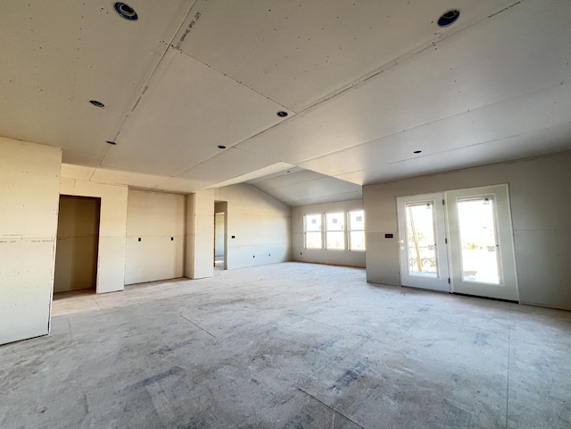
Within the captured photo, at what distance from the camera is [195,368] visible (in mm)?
2273

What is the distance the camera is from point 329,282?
6160 millimetres

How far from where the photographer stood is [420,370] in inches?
87.0

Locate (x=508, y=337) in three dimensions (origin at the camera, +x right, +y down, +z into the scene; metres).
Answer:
(2.73, 1.50, 2.86)

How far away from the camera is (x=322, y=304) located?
430 centimetres

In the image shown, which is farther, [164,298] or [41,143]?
[164,298]

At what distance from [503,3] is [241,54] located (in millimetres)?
1596

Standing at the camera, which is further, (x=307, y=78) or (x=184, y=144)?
(x=184, y=144)

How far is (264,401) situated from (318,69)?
2.63 meters

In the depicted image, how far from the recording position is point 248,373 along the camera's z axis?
219cm

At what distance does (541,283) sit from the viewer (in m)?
3.98

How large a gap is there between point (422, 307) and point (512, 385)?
2.17 meters

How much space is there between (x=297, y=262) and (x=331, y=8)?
32.8 ft

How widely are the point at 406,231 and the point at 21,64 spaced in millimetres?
6430

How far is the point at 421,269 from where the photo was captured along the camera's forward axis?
545 centimetres

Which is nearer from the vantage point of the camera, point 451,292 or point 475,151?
point 475,151

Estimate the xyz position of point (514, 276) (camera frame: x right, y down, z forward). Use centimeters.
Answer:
(413, 112, 423)

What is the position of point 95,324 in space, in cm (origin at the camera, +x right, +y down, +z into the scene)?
(-280, 162, 345)

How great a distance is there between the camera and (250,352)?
2.57m

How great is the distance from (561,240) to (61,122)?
7306 millimetres

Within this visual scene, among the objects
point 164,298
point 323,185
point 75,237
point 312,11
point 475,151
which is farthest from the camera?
point 323,185

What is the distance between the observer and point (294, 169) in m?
7.21

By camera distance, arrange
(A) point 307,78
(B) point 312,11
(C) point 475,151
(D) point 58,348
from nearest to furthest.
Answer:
(B) point 312,11, (A) point 307,78, (D) point 58,348, (C) point 475,151
